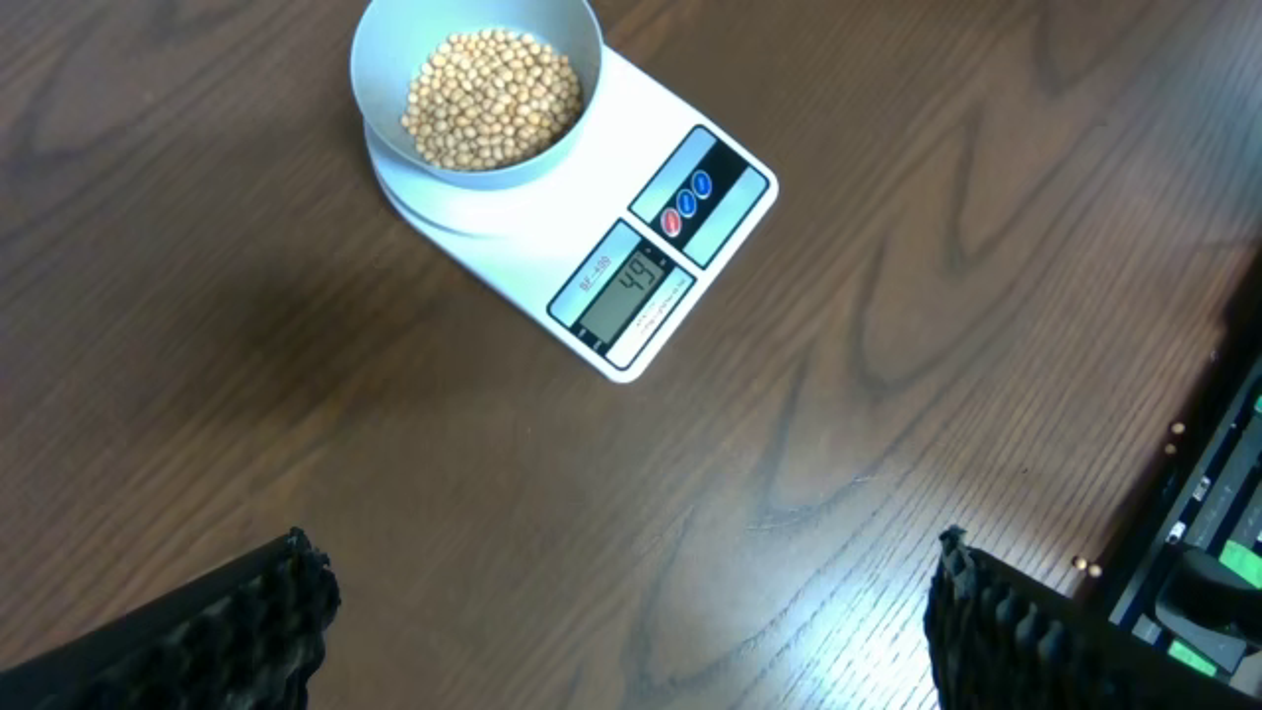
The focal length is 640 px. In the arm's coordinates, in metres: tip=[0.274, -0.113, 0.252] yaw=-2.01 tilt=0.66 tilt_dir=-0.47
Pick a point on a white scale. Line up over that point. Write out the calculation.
White scale: at (602, 245)
Going straight down, the gripper lands at: (622, 514)
Offset right in the image ≈ -0.012 m
Offset up in the image ≈ 0.145 m
Image right, in the arm's axes = (cos(yaw), sin(yaw)) = (cos(-2.01), sin(-2.01)) = (-0.425, -0.905)
Image up, in the arm's axes = (-sin(yaw), cos(yaw)) = (0.905, -0.425)
Move = offset right · image right + offset up · image up = -0.012 · (-0.425, -0.905) + 0.145 · (0.905, -0.425) = (0.136, -0.051) m
New position = tip + move = (0.274, -0.113) + (0.136, -0.051) = (0.410, -0.164) m
Distance to move = √(0.136² + (-0.051)²) = 0.145 m
Lined up before the move (within 0.02 m)? 0.145 ≥ 0.02, so no
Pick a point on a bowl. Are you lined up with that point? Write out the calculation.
Bowl: at (379, 50)
Going straight down, the gripper lands at: (622, 514)
Offset right in the image ≈ -0.122 m
Offset up in the image ≈ 0.224 m
Image right, in the arm's axes = (cos(yaw), sin(yaw)) = (cos(-2.01), sin(-2.01)) = (-0.425, -0.905)
Image up, in the arm's axes = (-sin(yaw), cos(yaw)) = (0.905, -0.425)
Move = offset right · image right + offset up · image up = -0.122 · (-0.425, -0.905) + 0.224 · (0.905, -0.425) = (0.255, 0.015) m
New position = tip + move = (0.274, -0.113) + (0.255, 0.015) = (0.529, -0.098) m
Distance to move = √(0.255² + 0.015²) = 0.255 m
Lined up (within 0.02 m)? 0.255 ≥ 0.02, so no
